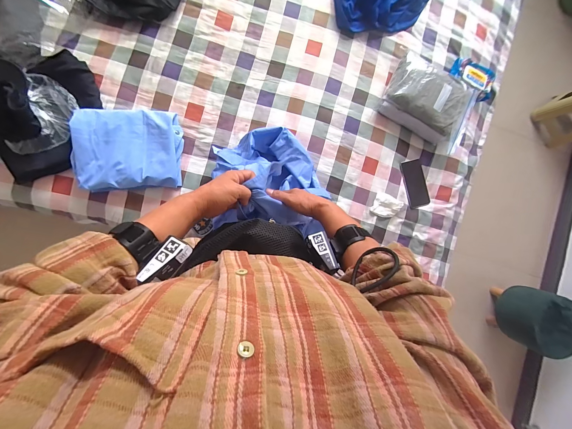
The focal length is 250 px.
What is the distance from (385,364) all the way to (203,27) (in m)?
0.934

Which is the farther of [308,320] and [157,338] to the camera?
[308,320]

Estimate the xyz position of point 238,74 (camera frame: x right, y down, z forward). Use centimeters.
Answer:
(-14.5, -43.0, 77.4)

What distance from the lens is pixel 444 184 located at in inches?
32.74

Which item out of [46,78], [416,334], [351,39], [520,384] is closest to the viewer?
[416,334]

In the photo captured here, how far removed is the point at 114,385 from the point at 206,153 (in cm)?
69.8

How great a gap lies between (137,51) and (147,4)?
0.128m

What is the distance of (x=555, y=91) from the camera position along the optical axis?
4.285 ft

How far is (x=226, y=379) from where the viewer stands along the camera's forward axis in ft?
0.499

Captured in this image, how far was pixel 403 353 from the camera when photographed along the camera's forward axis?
0.195 m

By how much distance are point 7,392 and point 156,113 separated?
734 millimetres

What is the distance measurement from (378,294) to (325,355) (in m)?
0.141

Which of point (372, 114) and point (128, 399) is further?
point (372, 114)

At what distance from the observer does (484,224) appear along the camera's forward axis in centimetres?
162.5

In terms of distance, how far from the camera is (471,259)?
1573 mm

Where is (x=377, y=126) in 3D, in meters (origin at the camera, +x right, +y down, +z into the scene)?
(0.294, -0.283, 0.813)

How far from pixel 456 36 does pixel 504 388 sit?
1.793 meters

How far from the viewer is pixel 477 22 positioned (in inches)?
32.68

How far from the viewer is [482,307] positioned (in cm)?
147.2

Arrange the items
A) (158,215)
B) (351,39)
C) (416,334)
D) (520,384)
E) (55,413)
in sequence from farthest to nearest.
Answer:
1. (520,384)
2. (351,39)
3. (158,215)
4. (416,334)
5. (55,413)

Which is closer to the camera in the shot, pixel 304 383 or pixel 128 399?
pixel 128 399

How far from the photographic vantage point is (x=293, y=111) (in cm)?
79.2

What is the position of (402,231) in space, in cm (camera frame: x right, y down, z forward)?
(37.9, 5.6, 81.9)
